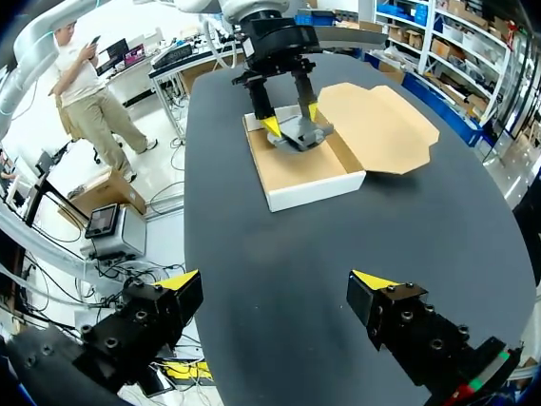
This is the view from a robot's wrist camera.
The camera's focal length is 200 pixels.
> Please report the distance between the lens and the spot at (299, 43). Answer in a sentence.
The distance from the camera to the spot at (299, 43) is 6.7 in.
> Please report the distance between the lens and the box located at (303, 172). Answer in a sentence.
The distance from the camera to the box located at (303, 172) is 12.1 in.
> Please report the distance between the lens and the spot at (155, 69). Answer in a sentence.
The distance from the camera to the spot at (155, 69) is 40.1 in.
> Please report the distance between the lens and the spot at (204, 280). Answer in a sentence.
The distance from the camera to the spot at (204, 280) is 9.0 in.
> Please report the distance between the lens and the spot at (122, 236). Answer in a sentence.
The distance from the camera to the spot at (122, 236) is 31.6 in.
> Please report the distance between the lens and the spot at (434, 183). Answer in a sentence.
The distance from the camera to the spot at (434, 183) is 10.7 in.
